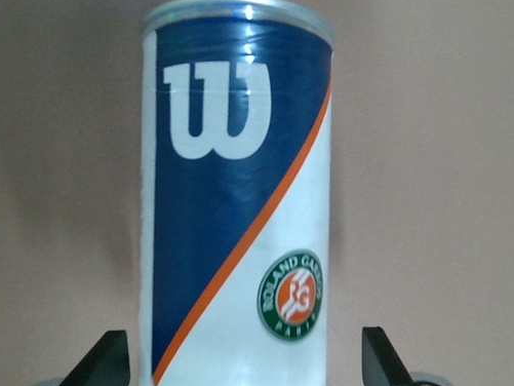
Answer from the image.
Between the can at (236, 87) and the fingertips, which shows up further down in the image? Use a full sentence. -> The fingertips are further down in the image.
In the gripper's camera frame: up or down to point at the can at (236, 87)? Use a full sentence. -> For the fingers to point right at the can, the wrist-cam view says move up.
